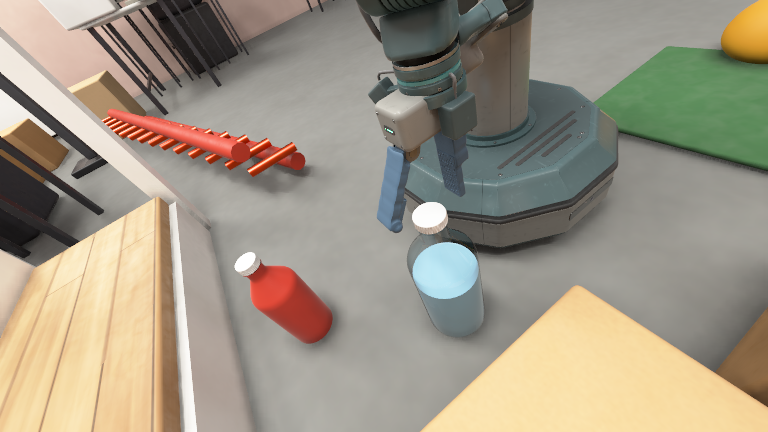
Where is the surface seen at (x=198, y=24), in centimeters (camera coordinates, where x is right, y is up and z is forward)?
(-200.2, 206.7, 316.7)

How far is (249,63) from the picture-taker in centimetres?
299.2

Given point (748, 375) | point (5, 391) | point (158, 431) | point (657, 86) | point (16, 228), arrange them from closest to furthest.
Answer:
1. point (748, 375)
2. point (158, 431)
3. point (5, 391)
4. point (657, 86)
5. point (16, 228)

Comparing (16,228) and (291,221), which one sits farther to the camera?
(16,228)

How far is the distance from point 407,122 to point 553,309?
0.275m

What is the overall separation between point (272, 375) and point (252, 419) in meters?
0.086

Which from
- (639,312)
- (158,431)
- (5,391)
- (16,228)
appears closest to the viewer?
(158,431)

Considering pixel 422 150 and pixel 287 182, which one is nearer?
pixel 422 150

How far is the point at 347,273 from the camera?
31.65 inches

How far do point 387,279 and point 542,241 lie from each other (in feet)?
1.261

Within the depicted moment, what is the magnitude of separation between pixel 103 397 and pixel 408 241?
67.5 centimetres

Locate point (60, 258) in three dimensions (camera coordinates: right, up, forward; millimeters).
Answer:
(-982, -129, 890)

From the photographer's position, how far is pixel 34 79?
0.736 meters

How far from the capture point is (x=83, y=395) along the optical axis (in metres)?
0.517

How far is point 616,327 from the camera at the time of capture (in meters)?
0.314

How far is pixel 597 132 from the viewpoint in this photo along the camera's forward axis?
0.605 m

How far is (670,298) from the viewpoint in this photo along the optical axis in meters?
0.540

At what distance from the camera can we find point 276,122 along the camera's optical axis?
1.698m

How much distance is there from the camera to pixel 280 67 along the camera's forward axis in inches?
98.87

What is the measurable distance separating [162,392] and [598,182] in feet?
2.882

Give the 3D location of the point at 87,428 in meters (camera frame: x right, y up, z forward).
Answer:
(-0.475, -0.341, 0.470)

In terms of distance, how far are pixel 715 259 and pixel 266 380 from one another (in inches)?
37.52

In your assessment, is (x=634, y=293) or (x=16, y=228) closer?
(x=634, y=293)
